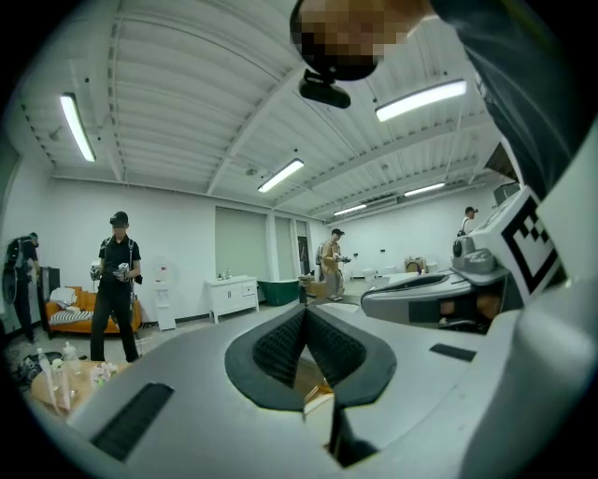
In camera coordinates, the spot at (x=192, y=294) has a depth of 2.30 m.
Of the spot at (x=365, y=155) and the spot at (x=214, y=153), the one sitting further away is the spot at (x=365, y=155).
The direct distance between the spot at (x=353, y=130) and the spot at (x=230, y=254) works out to 3.52 m.
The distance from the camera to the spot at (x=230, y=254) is 3.18 m.
